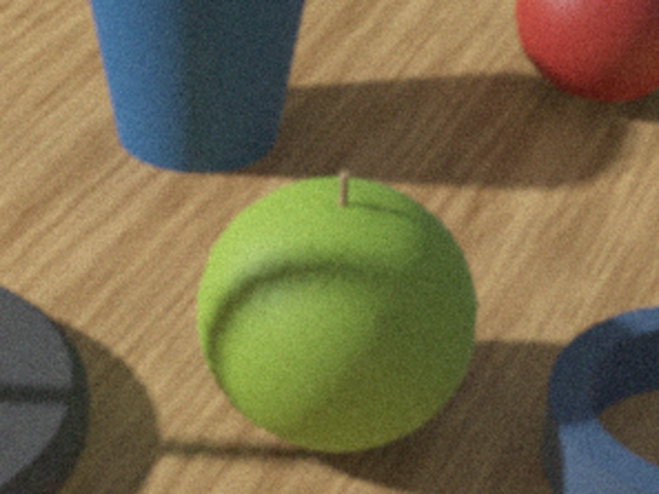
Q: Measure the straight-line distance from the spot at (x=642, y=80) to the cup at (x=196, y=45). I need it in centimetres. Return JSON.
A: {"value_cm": 17.2}
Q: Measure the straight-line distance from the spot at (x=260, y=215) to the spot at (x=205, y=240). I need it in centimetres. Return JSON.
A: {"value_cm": 11.8}
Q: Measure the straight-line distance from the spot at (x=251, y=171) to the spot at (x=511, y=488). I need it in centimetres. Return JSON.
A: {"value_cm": 19.0}
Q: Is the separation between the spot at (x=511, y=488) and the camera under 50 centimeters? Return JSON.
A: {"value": false}
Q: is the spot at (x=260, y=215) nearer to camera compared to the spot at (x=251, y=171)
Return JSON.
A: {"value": true}
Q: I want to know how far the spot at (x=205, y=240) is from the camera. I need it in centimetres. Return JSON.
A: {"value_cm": 74.3}
